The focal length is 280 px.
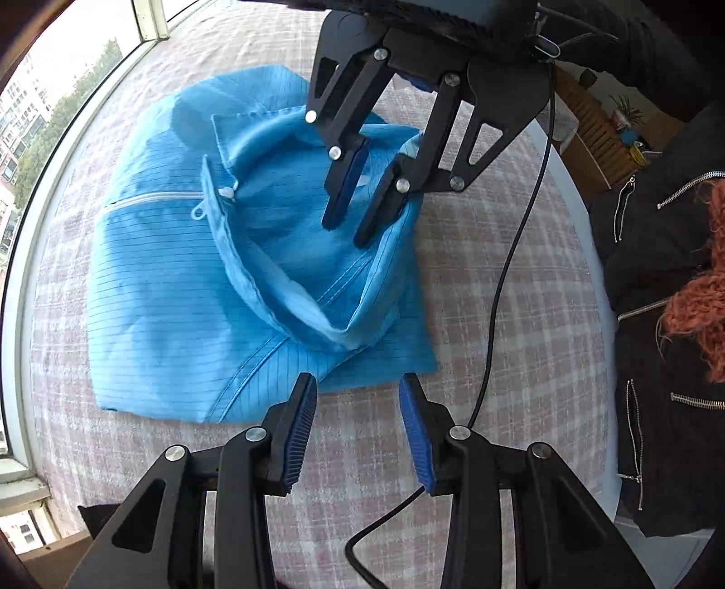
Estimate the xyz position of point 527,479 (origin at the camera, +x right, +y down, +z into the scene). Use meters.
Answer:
(0.049, 0.051, 0.059)

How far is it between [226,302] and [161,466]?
11.9 cm

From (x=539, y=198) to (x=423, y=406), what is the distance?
313 millimetres

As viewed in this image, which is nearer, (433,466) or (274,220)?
(433,466)

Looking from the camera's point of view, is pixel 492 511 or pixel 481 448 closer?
pixel 492 511

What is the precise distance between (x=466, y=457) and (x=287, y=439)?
54 mm

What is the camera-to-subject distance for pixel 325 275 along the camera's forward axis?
6.98 inches

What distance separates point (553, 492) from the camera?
49 millimetres

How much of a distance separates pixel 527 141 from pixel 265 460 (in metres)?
0.457

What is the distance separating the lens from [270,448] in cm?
7.5

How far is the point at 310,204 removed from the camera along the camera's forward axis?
0.187m

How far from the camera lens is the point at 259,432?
0.253 ft

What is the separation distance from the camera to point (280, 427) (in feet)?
0.274

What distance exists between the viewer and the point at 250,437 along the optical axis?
7.4cm

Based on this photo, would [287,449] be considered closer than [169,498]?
No

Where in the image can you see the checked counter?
(499, 325)

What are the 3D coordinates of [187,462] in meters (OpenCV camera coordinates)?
(-0.052, 0.047, 0.063)

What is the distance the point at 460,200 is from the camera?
0.243 meters
